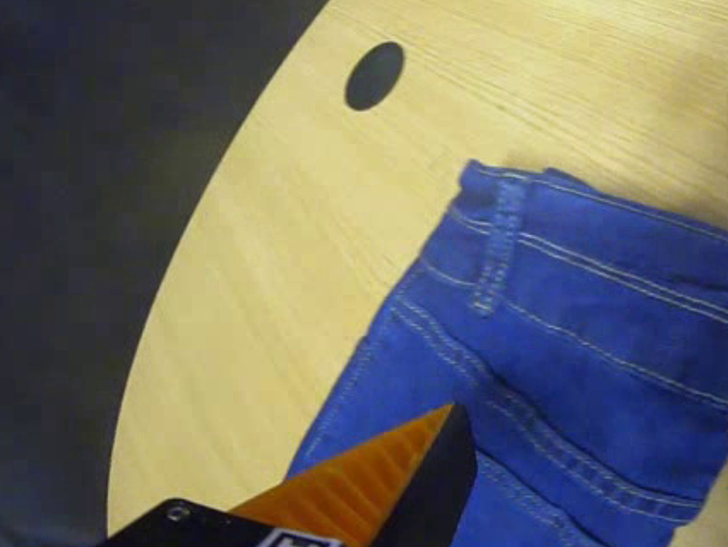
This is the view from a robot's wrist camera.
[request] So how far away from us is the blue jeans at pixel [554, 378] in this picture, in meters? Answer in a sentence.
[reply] The blue jeans at pixel [554, 378] has a depth from the camera of 0.205 meters.
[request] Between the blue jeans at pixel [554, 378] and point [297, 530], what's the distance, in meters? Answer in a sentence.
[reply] From the blue jeans at pixel [554, 378] to point [297, 530] it is 0.139 meters.
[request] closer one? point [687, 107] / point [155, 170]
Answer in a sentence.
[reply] Looking at point [687, 107] and point [155, 170], what sits nearer the lens is point [687, 107].
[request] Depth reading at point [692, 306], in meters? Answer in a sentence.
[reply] Relative to the camera, point [692, 306] sits at a depth of 0.166 meters.
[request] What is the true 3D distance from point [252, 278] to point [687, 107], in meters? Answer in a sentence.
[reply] A string stretched from point [252, 278] to point [687, 107] would measure 0.326 meters.
